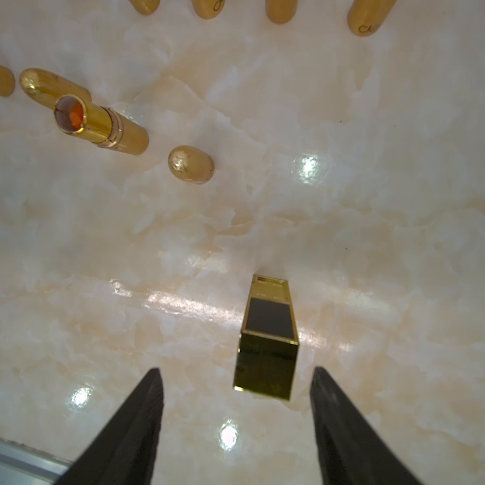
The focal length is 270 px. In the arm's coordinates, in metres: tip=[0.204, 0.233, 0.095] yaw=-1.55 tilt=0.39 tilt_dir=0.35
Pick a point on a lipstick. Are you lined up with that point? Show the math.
Lipstick: pixel (265, 340)
Where the gripper would land: (241, 371)
Error right in the image ≈ 0.009 m
Error up in the image ≈ 0.012 m
Image right, in the arm's axes = (cos(yaw), sin(yaw)) = (cos(-1.55), sin(-1.55)) = (0.021, -1.000)
Image up, in the arm's axes = (-sin(yaw), cos(yaw)) = (1.000, 0.021)
Move = error right * image right + error up * image up = 0.009 * (0.021, -1.000) + 0.012 * (1.000, 0.021) = (0.012, -0.009) m
Target = tip + move = (0.204, 0.233) + (0.012, -0.009) = (0.216, 0.224) m
Distance to move = sqrt(0.012^2 + (-0.009)^2) = 0.015 m
Lined up (within 0.02 m)? 0.015 < 0.02, so yes
